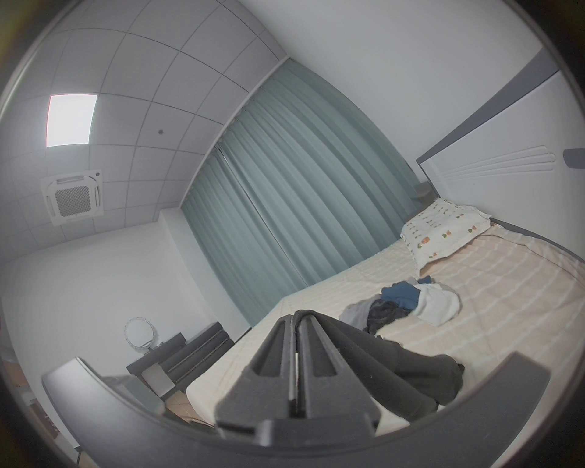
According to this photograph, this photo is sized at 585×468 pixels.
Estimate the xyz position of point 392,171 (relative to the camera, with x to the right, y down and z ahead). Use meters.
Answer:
(0.988, -0.617, 1.324)

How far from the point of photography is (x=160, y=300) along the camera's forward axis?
210.7 centimetres

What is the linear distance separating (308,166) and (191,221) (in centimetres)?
252.2

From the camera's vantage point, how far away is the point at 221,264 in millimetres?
2656

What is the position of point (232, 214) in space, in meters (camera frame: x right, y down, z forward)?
(-0.909, -0.299, 2.294)

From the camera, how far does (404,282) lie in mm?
511

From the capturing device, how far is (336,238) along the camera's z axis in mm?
1705

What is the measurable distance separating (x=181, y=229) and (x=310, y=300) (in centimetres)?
281.2

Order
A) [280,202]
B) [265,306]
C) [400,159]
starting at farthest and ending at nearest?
[265,306], [280,202], [400,159]

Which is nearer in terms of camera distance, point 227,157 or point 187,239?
point 227,157

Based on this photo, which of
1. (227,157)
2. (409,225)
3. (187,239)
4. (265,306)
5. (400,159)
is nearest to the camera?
(409,225)

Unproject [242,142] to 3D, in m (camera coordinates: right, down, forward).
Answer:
(-0.686, -1.272, 1.953)

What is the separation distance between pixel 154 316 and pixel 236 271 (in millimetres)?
1648

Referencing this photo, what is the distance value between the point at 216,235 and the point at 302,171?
179.0cm

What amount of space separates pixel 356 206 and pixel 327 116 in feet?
3.377

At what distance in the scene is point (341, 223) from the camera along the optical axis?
1.648 meters

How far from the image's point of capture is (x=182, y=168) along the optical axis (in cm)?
216.4

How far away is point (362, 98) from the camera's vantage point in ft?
3.357

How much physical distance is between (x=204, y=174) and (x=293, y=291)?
2.381m

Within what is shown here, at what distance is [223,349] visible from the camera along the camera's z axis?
2.150 m

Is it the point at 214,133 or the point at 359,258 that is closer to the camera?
the point at 359,258

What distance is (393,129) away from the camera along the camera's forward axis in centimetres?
99.7
